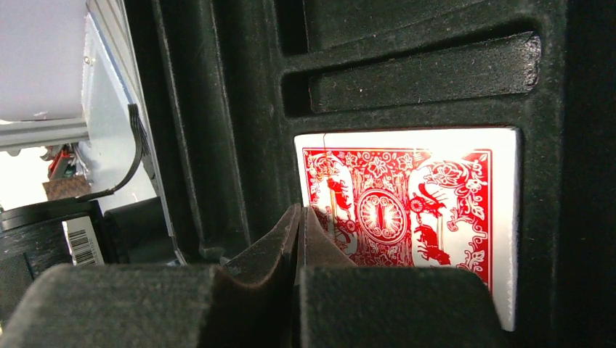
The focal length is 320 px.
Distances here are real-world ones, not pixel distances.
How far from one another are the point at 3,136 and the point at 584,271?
664 mm

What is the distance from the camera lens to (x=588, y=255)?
3.53 inches

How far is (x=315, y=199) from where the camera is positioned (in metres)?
0.147

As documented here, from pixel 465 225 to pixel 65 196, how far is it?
0.695 meters

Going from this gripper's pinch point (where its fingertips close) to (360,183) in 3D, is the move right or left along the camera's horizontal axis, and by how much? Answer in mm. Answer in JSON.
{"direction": "right", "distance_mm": 24}

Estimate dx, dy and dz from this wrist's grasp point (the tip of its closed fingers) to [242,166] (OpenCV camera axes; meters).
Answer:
(-0.036, -0.022, 0.037)

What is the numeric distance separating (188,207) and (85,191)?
51.5 centimetres

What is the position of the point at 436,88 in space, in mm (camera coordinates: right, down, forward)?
(45, -30, 114)

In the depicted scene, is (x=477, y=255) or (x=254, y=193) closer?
(x=477, y=255)

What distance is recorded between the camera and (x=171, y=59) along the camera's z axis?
0.649ft

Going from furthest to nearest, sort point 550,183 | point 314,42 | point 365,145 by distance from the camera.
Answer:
1. point 314,42
2. point 365,145
3. point 550,183

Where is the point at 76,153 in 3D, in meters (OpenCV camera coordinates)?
(-0.458, -0.037, 0.602)

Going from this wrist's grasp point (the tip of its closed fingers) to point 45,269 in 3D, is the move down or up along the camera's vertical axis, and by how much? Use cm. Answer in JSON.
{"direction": "down", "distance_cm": 4.3}

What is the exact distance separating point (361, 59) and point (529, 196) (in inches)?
2.98

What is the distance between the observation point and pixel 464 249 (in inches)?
4.02

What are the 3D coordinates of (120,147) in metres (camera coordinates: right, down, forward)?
(-0.253, -0.033, 0.411)

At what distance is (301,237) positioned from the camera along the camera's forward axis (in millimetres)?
105

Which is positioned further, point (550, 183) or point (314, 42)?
point (314, 42)

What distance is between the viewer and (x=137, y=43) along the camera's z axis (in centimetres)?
19.4

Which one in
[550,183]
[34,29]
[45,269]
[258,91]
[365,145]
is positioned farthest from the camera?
[34,29]

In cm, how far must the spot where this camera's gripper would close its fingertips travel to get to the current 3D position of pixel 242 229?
8.1

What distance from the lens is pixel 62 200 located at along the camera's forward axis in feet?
0.740

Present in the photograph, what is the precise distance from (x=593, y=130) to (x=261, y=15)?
0.145 m

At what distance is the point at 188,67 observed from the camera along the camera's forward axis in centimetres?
20.3

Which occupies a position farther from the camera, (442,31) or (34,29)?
(34,29)

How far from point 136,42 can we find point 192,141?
0.069 metres

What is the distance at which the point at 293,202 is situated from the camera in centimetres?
17.1
